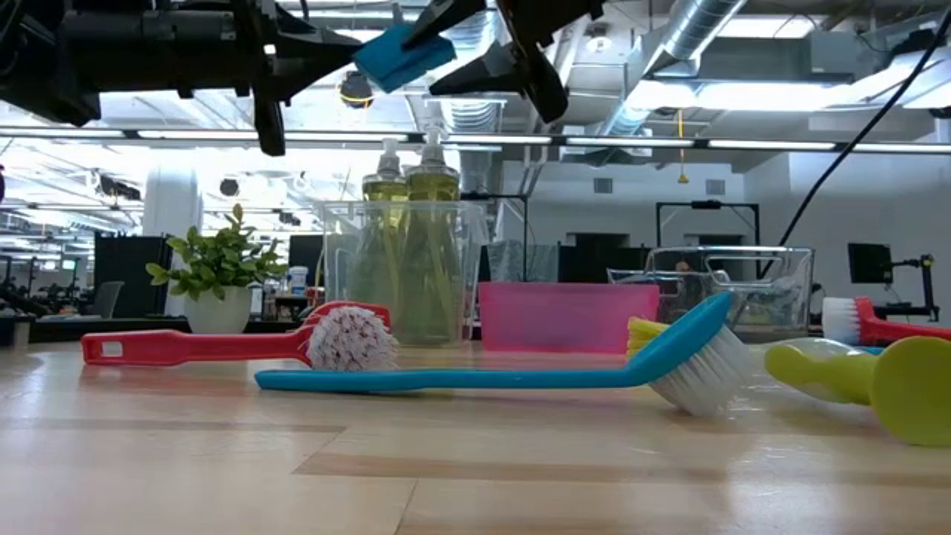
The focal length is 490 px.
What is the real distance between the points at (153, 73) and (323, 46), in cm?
12.5
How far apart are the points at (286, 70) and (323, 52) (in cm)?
3.5
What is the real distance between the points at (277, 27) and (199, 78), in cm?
7.4
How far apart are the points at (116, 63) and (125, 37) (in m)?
0.019
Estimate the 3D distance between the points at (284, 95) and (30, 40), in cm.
16.9
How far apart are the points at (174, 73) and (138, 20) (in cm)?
4.0
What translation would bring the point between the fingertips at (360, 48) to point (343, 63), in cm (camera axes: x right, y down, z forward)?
-1.3, 1.5, -0.5
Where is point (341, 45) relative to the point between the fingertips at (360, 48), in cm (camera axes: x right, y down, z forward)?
-1.1, 0.6, -1.9
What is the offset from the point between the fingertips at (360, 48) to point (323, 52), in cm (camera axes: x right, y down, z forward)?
-2.5, 1.5, -2.4
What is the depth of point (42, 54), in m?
0.351
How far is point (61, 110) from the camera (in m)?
0.381
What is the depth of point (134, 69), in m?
0.355
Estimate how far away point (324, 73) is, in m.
0.412
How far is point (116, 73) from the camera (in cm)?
35.4
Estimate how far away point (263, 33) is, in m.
0.374
